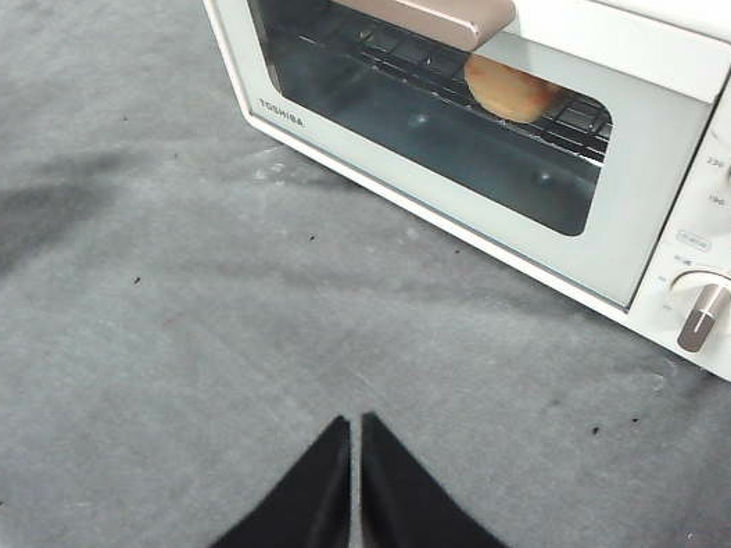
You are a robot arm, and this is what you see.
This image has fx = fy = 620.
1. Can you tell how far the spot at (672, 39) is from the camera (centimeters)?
21.7
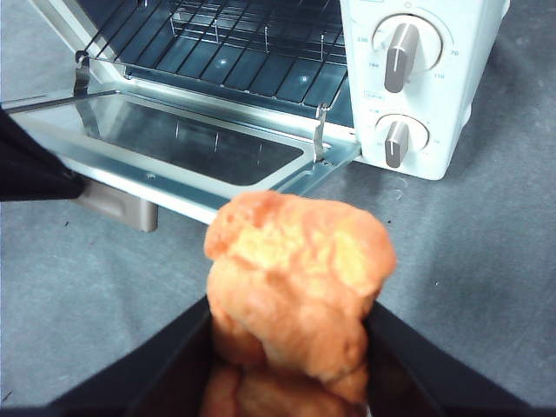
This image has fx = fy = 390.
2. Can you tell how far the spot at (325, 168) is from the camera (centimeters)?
25.9
